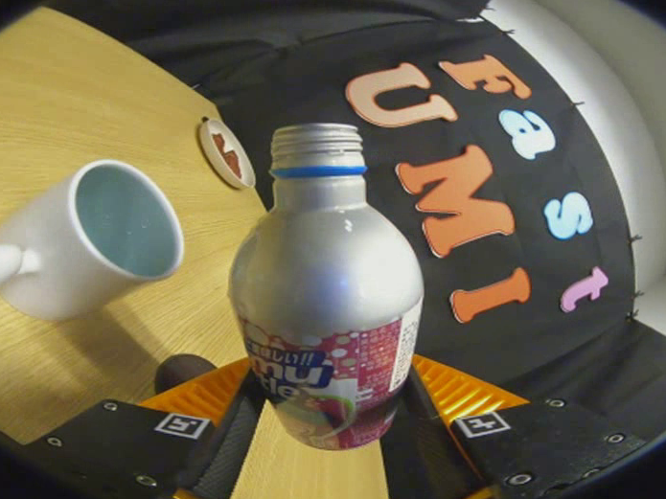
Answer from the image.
The camera is separated from pixel (375,256) by 9.1 cm.
The camera is separated from the silver metal bottle @ (324,283) by 8.5 cm.
The camera is separated from pixel (191,416) by 8.2 cm.
The camera is separated from pixel (82,371) by 13.1 cm.
